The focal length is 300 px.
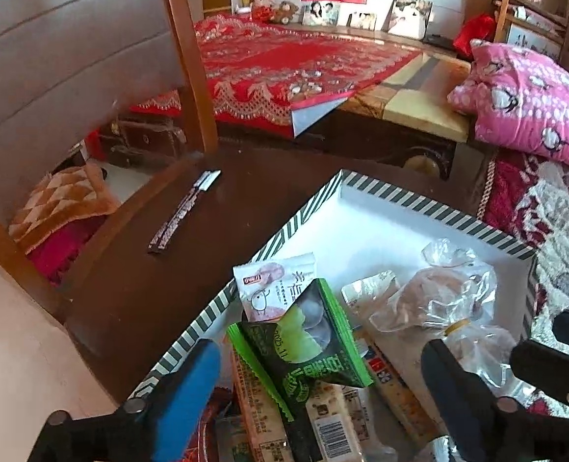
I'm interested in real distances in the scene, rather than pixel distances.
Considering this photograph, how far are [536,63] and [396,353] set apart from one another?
643mm

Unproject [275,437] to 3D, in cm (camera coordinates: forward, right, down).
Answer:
(12.9, -0.8, 10.6)

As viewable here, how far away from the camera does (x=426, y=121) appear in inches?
18.72

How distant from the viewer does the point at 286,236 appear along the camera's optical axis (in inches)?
10.43

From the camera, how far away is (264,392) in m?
0.15

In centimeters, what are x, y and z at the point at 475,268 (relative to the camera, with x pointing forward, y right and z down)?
(20.1, 14.9, 2.7)

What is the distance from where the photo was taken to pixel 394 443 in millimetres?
150

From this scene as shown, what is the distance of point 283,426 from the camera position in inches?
5.27

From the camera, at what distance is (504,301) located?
0.22 metres

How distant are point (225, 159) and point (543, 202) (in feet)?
1.57

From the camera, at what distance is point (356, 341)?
185 millimetres

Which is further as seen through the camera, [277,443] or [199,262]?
[199,262]

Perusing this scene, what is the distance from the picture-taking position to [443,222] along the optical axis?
26.9 cm

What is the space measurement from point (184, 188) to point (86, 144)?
125.7 centimetres

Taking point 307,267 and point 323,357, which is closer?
point 323,357

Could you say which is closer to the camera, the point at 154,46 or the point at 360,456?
the point at 360,456

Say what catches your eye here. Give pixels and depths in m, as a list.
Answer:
- striped white box (400, 229): 0.291 m
- green foil snack packet (308, 347): 0.133 m
